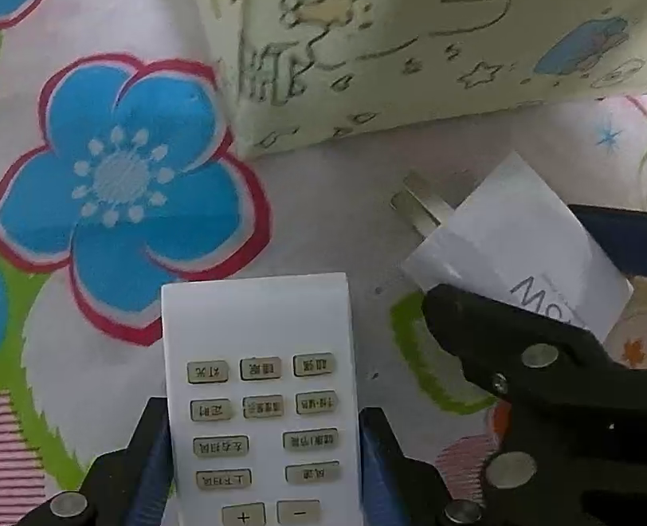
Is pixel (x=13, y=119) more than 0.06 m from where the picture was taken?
yes

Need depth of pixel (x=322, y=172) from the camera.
0.147 m

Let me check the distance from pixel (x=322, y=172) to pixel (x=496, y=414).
0.091 m

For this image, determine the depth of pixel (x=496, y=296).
0.120 m

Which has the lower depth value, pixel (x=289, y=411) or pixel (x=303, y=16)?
pixel (x=303, y=16)

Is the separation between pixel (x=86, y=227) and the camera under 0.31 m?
yes

